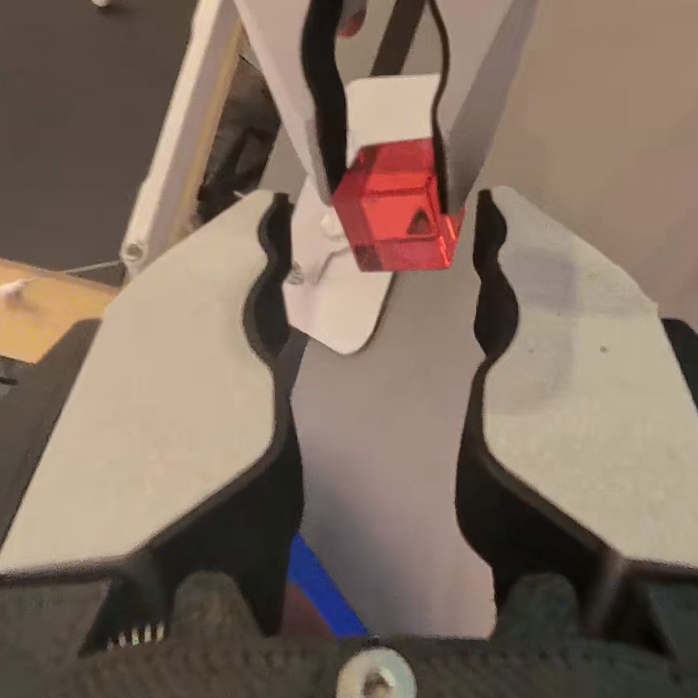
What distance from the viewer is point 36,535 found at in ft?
0.23

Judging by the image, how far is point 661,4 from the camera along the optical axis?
1.061ft

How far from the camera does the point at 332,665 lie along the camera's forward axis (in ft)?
0.18

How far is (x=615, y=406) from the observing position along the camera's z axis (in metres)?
0.08

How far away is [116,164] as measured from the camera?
392 mm
